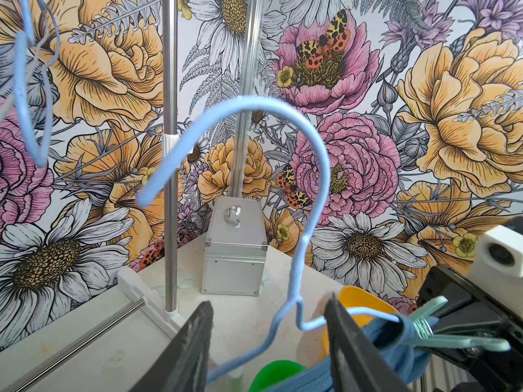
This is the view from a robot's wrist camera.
Hey, is the mint green clothespin within 4 in of your fingertips right now?
Answer:
No.
